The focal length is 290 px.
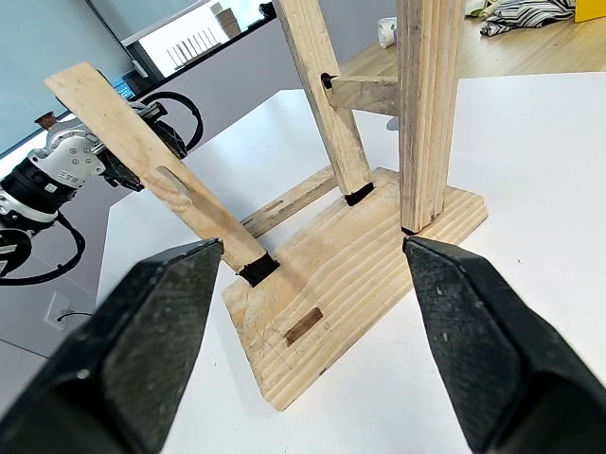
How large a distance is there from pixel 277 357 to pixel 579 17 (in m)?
0.718

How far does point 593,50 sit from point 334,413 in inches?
23.11

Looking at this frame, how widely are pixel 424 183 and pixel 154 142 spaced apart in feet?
0.695

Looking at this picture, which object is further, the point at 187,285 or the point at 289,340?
the point at 289,340

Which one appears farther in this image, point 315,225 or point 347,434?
point 315,225

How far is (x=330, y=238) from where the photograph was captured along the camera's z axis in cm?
29.4

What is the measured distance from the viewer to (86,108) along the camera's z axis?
209mm

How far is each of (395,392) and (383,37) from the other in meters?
1.014

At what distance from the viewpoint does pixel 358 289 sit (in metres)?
0.234

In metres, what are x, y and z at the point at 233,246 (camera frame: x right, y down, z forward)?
(-0.071, 0.010, 0.270)

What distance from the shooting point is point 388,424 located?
0.585 feet

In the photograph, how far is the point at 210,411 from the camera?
0.241 meters

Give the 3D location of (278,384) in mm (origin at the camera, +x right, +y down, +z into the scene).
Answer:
(-22, 108, 209)

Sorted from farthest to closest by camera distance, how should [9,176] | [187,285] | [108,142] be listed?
[9,176], [108,142], [187,285]

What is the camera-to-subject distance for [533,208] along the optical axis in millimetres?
244

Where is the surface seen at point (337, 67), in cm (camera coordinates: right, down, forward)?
(2.5, -14.8, 25.4)

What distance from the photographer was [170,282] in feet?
0.223

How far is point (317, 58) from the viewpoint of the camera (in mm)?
246

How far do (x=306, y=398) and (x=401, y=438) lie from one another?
0.070 metres

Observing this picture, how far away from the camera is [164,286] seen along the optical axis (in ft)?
0.214

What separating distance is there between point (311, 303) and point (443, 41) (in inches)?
7.78

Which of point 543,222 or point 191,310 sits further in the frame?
point 543,222

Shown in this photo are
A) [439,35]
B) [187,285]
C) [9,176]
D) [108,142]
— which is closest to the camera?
[187,285]
